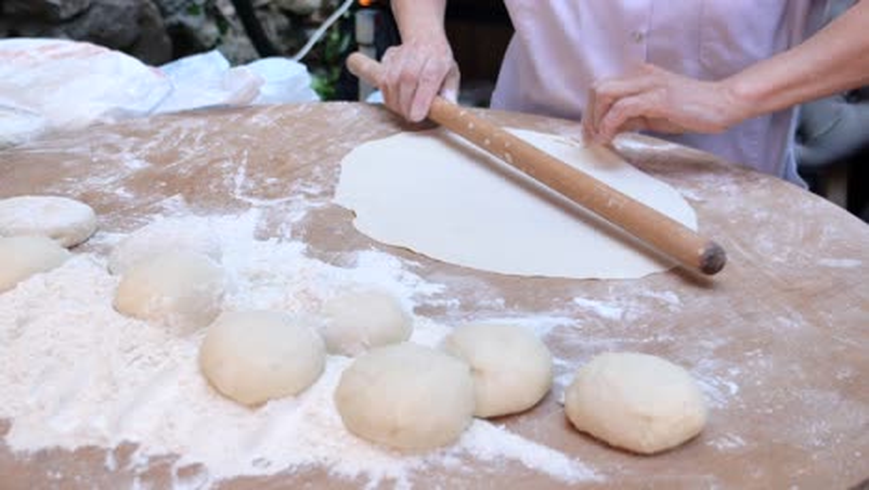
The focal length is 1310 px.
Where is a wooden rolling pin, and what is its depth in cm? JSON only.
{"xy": [570, 182], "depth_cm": 135.6}
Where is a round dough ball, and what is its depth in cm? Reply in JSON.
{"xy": [635, 401], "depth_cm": 104.6}
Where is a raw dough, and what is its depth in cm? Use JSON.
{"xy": [498, 208], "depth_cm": 139.1}
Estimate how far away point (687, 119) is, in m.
1.44
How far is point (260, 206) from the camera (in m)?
1.36
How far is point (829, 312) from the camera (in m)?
1.20
